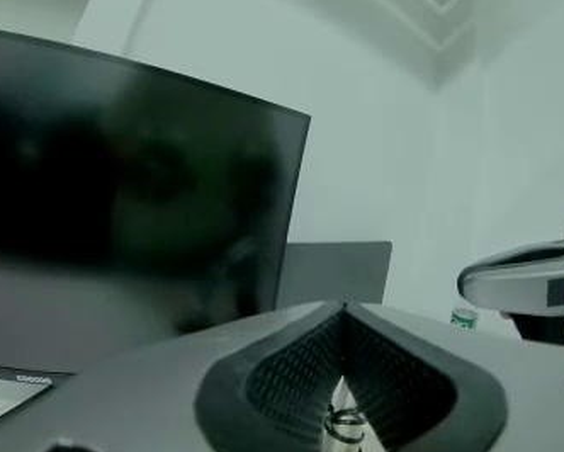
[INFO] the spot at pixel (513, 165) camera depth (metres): 0.560
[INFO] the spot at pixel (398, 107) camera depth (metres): 0.657
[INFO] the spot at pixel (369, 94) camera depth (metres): 0.604
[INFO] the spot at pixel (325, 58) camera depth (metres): 0.527
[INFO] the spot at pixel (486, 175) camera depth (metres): 0.632
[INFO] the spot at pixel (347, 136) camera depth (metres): 0.601
